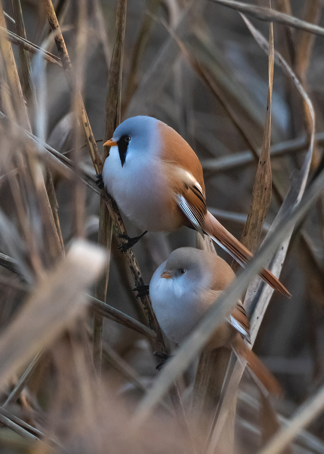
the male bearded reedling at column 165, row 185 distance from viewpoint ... 15.3 inches
